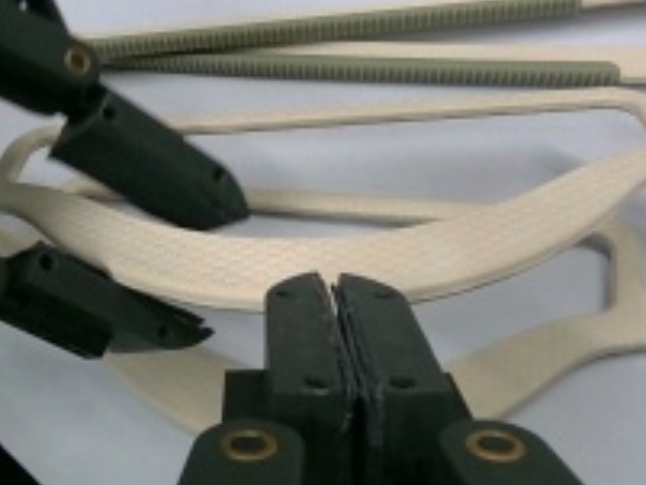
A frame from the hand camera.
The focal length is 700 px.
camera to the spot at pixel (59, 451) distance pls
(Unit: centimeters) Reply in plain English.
The spot at pixel (59, 451) has a depth from the camera of 15.9 centimeters.
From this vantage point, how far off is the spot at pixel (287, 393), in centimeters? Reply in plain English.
The depth of the spot at pixel (287, 393) is 7.3 centimeters.
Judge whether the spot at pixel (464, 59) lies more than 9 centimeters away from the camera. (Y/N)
Y
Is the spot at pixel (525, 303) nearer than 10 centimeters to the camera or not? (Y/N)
N
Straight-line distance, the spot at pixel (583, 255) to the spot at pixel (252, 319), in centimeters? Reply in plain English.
Taking depth into account, the spot at pixel (583, 255) and the spot at pixel (252, 319) are 8.2 centimeters apart.
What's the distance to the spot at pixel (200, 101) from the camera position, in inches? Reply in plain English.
The estimated depth of the spot at pixel (200, 101) from the camera is 8.3 inches.
